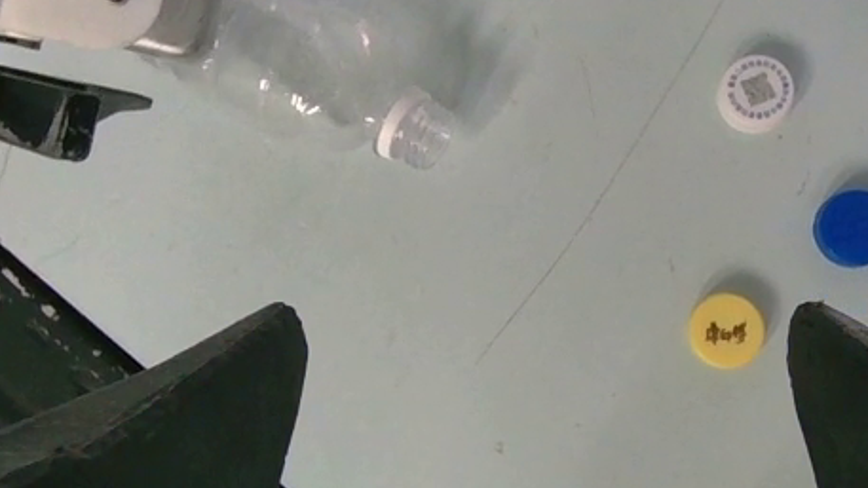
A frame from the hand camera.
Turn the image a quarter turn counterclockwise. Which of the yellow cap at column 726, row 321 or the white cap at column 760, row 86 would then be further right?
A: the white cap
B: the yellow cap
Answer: B
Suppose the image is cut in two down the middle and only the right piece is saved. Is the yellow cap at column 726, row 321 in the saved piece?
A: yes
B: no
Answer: A
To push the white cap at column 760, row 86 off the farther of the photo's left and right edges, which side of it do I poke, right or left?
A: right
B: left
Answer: A
